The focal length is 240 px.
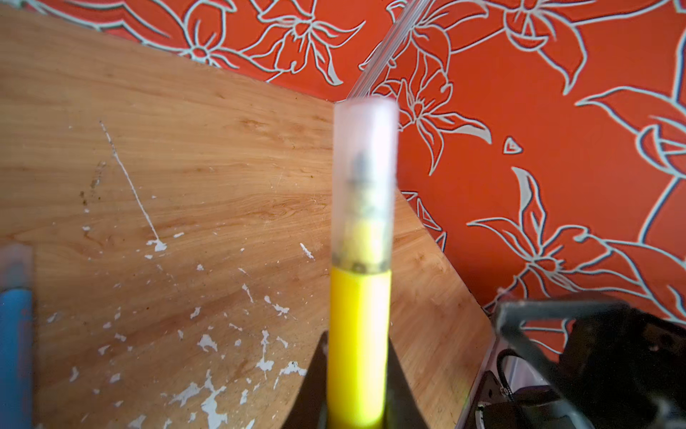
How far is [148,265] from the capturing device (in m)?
0.24

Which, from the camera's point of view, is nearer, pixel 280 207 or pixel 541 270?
pixel 280 207

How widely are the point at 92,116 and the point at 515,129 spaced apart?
743 mm

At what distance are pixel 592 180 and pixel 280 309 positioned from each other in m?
0.62

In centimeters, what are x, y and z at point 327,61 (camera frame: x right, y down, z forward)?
(-6.0, -37.6, 66.8)

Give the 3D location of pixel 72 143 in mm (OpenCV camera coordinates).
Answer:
(-297, -63, 258)

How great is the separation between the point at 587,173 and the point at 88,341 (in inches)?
30.07

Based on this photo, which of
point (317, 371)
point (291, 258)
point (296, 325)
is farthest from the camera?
point (291, 258)

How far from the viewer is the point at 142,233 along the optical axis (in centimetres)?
24.8

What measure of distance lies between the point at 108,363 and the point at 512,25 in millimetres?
818

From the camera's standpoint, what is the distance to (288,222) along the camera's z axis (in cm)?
37.0

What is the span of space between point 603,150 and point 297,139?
0.61 meters

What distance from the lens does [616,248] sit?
1.547 ft

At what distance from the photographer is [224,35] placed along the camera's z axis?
492 mm

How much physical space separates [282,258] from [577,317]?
29.2 cm

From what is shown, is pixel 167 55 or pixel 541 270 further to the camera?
pixel 541 270

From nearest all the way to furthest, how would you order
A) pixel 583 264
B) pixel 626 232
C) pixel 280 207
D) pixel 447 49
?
pixel 280 207 → pixel 626 232 → pixel 583 264 → pixel 447 49

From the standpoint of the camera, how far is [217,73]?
19.05 inches

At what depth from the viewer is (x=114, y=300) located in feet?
0.68

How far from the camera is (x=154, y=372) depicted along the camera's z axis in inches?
7.74

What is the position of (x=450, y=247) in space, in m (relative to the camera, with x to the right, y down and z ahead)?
(0.287, 0.107, 0.681)

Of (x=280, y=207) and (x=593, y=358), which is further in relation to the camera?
(x=280, y=207)

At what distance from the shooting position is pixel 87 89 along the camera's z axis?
0.996 feet
